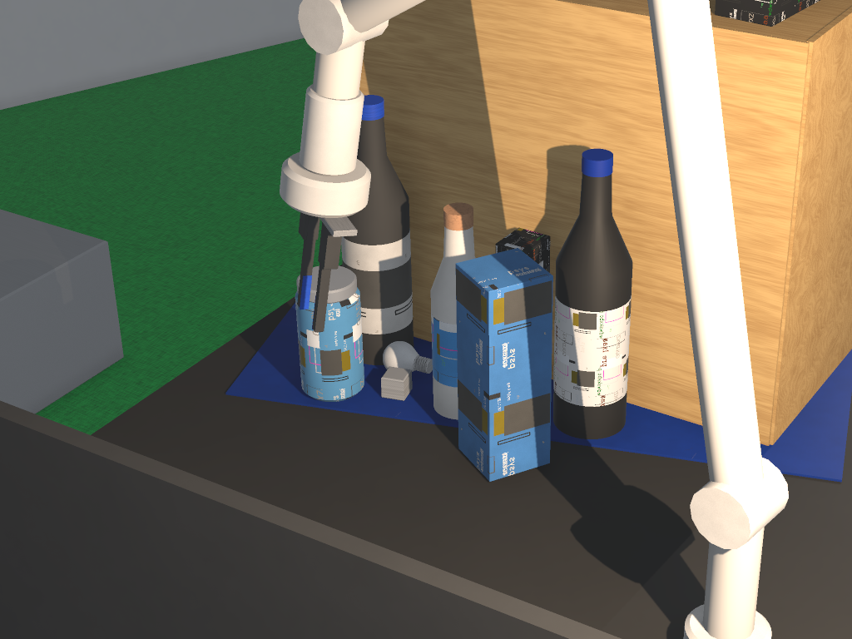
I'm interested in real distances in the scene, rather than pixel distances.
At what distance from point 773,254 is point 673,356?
17.2 cm

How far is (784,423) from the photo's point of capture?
1.598 metres

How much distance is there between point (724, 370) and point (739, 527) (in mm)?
128

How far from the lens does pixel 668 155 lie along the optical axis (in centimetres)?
113.0

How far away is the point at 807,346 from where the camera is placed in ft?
5.244

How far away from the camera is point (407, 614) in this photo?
123.3 centimetres

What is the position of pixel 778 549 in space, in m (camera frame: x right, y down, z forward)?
(0.326, 0.213, 1.438)

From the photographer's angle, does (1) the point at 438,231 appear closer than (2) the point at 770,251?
No

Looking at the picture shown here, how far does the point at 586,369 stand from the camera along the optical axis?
5.119 feet

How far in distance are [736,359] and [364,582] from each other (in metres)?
0.344

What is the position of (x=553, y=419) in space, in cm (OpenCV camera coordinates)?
(13.4, 10.5, 162.9)

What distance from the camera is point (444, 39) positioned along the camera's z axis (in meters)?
1.594

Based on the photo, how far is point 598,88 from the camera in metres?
1.515

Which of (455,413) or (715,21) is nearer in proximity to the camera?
(715,21)

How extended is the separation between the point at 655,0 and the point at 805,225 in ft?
1.574

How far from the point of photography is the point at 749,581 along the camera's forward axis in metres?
1.248

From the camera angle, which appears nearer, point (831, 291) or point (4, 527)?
point (4, 527)
